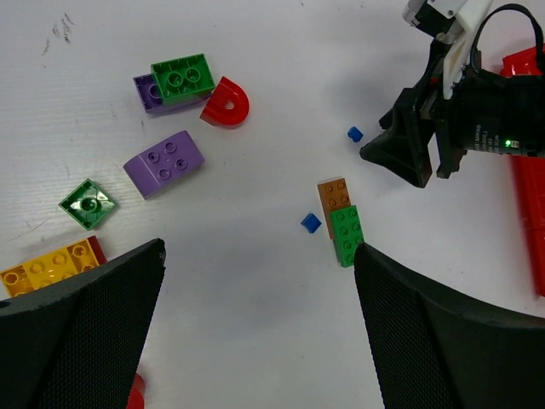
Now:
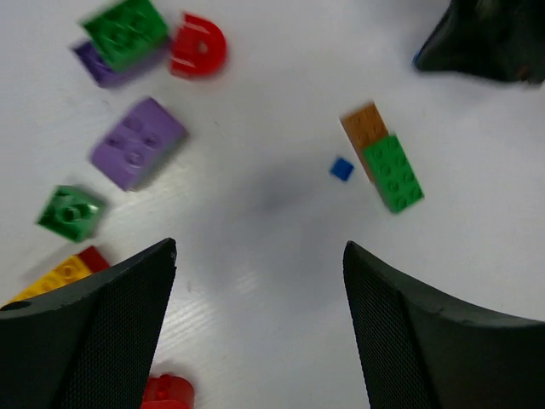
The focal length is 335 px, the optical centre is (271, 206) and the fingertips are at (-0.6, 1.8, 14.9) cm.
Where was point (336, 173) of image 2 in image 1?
[307, 225]
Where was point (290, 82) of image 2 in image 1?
[286, 148]
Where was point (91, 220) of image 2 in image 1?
[102, 214]
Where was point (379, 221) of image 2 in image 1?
[331, 271]
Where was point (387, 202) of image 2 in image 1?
[340, 256]
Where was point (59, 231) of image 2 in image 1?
[74, 216]
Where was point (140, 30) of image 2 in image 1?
[193, 81]
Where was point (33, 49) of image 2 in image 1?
[99, 70]
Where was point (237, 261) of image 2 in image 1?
[214, 277]
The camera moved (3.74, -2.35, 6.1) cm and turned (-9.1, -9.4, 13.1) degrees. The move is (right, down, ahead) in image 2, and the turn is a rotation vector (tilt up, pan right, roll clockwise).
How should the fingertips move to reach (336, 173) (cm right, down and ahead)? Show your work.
In image 1: (307, 225)
Lens distortion: small
Without the rotation = (307, 225) rotated by (9.1, 9.4, -13.1) degrees = (361, 156)
Shift in x = 361 − 336 = 25 px
Pixels from centre = 361 − 271 = 90 px
Depth = (focal length × move right − pixels from centre × move ahead) ÷ shift = (335 × 3.74 − 90 × 6.1) ÷ 25 = (1252.9 − 549) ÷ 25 = 703.9 ÷ 25 = 28.2 cm
Right of the camera = (x − centre x) × depth ÷ focal length = (336 − 271) × 28.2 ÷ 335 = 5.5 cm
Down from the camera = (y − centre y) × depth ÷ focal length = (173 − 206) × 28.2 ÷ 335 = -2.8 cm
Offset = (right, down, depth) − fingertips = (5.5, -2.8, 28.2) − (-0.6, 1.8, 14.9) = (6.1, -4.6, 13.3) cm
If I closed now, would that point be between the fingertips? no
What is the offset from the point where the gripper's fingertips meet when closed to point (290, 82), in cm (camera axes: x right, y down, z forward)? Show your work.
In image 1: (286, 148)
Lens distortion: small
Without the rotation = (286, 148) rotated by (9.1, 9.4, -13.1) degrees = (323, 81)
Shift in x = 323 − 290 = 33 px
Pixels from centre = 323 − 271 = 52 px
Depth = (focal length × move right − pixels from centre × move ahead) ÷ shift = (335 × 3.74 − 52 × 6.1) ÷ 33 = (1252.9 − 317.2) ÷ 33 = 935.7 ÷ 33 = 28.4 cm
Right of the camera ≈ 1.7 cm
Down from the camera ≈ -10.6 cm
Offset = (right, down, depth) − fingertips = (1.7, -10.6, 28.4) − (-0.6, 1.8, 14.9) = (2.3, -12.4, 13.5) cm
If I closed now, would that point be between the fingertips? no
